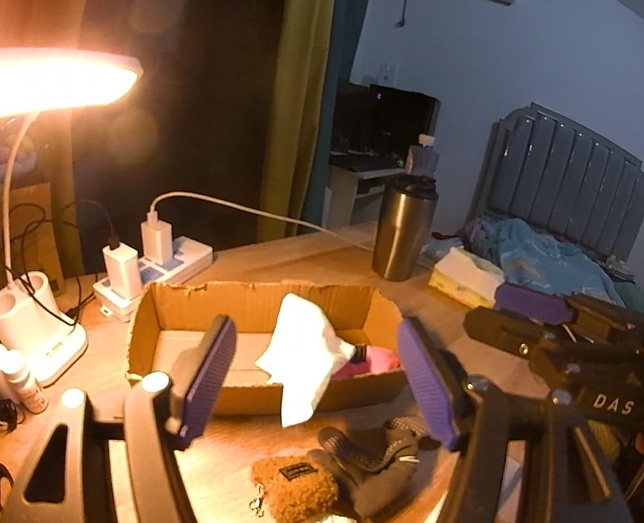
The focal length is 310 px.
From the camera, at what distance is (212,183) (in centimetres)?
87.6

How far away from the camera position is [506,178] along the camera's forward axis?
1772 millimetres

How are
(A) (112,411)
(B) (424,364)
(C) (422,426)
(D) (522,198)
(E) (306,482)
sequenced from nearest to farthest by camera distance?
(A) (112,411) → (B) (424,364) → (E) (306,482) → (C) (422,426) → (D) (522,198)

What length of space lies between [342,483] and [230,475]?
0.299ft

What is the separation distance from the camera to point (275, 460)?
0.655 ft

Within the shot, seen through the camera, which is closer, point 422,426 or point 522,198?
point 422,426

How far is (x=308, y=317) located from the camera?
28.9cm

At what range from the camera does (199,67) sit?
679mm

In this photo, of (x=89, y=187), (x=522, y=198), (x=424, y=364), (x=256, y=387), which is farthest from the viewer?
(x=522, y=198)

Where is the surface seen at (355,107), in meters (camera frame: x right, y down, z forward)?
(0.196, -0.872, 1.570)

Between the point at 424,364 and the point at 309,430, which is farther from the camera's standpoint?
the point at 309,430

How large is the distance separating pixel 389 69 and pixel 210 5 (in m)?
1.434

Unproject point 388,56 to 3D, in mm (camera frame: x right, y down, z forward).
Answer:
(477, -1420, 1750)

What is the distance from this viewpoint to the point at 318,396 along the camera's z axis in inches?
7.78

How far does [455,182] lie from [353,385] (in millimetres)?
2069

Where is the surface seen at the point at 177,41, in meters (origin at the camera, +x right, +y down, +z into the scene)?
(-0.388, -0.588, 0.594)

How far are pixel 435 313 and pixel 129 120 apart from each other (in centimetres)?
75.0

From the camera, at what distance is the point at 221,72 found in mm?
745

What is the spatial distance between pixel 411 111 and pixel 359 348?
171.7 centimetres

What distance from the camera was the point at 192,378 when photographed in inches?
3.10

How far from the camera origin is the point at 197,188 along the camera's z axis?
0.830m

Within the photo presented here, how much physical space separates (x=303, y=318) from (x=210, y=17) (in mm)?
904

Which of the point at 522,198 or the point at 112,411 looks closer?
the point at 112,411
